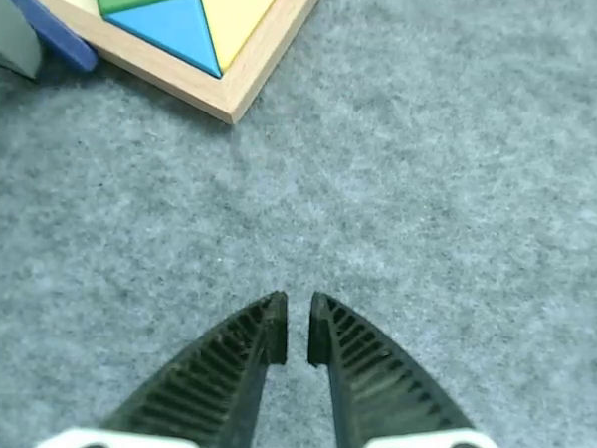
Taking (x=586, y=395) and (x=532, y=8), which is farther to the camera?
(x=532, y=8)

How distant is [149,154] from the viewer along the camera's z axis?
0.16 meters

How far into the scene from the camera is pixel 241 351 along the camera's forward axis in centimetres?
10.3

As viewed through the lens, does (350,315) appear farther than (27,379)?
No

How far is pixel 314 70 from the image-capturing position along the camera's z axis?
0.16 metres

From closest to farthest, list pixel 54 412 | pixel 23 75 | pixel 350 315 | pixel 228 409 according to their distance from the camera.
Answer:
1. pixel 228 409
2. pixel 350 315
3. pixel 54 412
4. pixel 23 75

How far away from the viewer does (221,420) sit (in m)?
0.08

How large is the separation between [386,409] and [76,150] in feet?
0.43

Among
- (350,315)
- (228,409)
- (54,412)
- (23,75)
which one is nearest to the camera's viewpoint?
(228,409)

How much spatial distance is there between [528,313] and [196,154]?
0.12m

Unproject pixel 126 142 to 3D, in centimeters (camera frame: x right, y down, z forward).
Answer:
(-5.9, -2.8, 15.7)

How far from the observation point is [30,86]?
0.532 ft

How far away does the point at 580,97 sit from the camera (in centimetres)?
16.0

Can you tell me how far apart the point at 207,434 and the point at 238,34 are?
0.13 meters

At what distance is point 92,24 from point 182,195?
67mm

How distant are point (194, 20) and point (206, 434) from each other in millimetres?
133

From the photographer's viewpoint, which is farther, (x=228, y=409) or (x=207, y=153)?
(x=207, y=153)

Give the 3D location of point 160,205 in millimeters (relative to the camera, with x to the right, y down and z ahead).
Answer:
(-46, -6, 151)

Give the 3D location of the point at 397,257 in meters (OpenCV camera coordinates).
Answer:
(0.033, 0.011, 0.147)

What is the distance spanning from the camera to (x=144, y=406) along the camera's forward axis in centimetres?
8.5

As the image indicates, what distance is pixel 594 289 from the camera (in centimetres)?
14.4

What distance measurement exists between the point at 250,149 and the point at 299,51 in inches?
1.67

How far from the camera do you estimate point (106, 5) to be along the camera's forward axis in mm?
157
